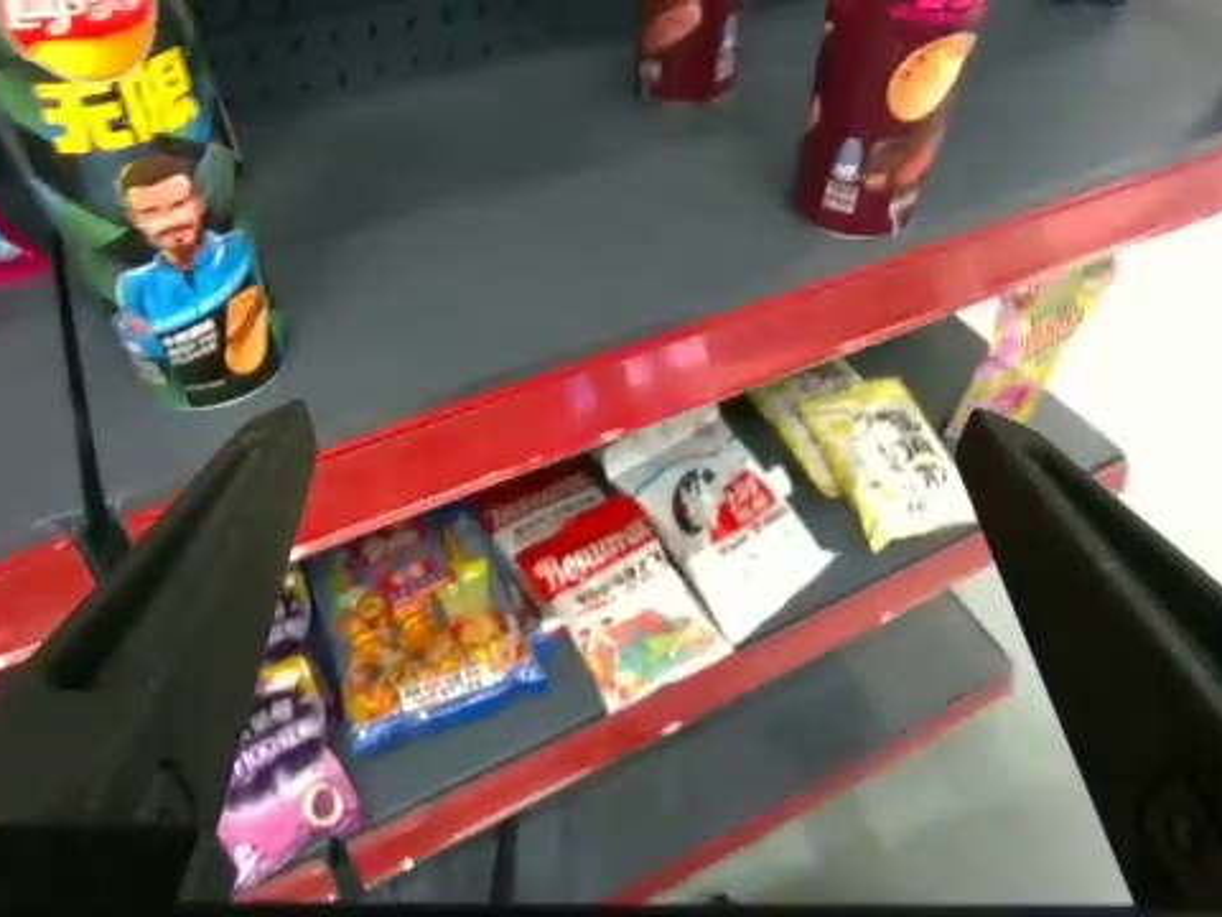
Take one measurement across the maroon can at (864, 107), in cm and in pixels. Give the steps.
True size ≈ 6.4 cm
Endpoints: (812, 98), (945, 123)
Size in the image = √((945 - 812)² + (123 - 98)²) = 135 px
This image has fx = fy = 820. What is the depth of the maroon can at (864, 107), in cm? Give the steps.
Distance = focal length × true size / size in the image = 820 × 6.4 / 135 = 38.9 cm
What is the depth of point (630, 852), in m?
1.01
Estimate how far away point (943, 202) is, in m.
0.44
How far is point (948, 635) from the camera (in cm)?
122.3
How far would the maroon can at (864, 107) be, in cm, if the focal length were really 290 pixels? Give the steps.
Distance = focal length × true size / size in the image = 290 × 6.4 / 135 = 13.7 cm
